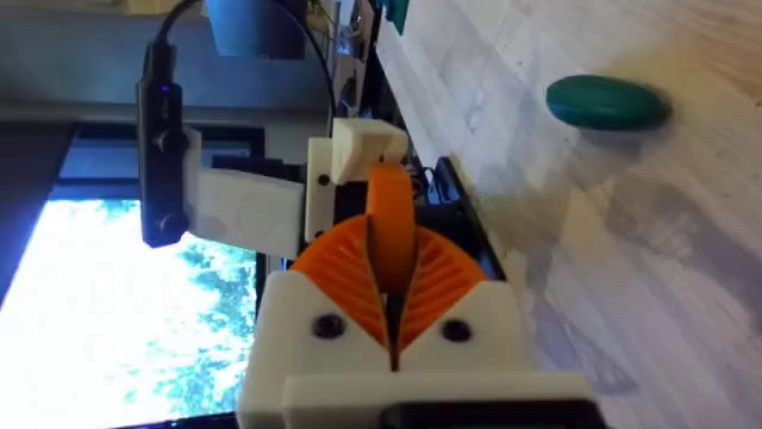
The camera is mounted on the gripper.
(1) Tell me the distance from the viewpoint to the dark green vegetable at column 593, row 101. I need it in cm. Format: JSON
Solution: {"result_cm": 26.5}
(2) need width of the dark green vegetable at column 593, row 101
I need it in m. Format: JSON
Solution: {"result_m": 0.030}
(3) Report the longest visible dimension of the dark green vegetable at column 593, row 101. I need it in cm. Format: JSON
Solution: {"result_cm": 8.1}
